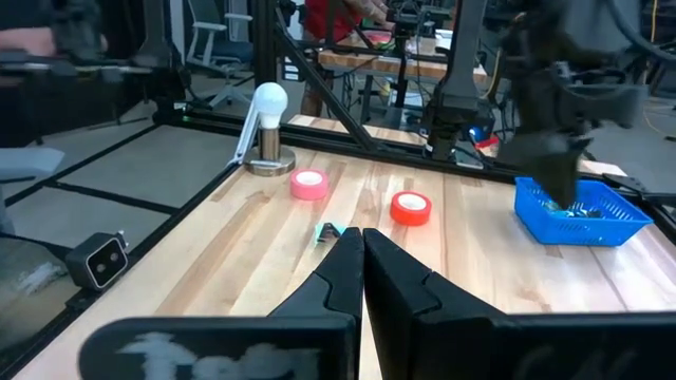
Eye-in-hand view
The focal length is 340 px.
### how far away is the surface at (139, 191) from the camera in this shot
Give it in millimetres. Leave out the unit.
2023

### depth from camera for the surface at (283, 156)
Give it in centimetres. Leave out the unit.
65.7

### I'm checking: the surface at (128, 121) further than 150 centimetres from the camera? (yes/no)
Yes.

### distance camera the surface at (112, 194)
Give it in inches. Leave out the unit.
77.8

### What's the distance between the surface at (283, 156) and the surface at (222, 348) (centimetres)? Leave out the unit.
63.4

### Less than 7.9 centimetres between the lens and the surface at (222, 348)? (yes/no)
Yes.

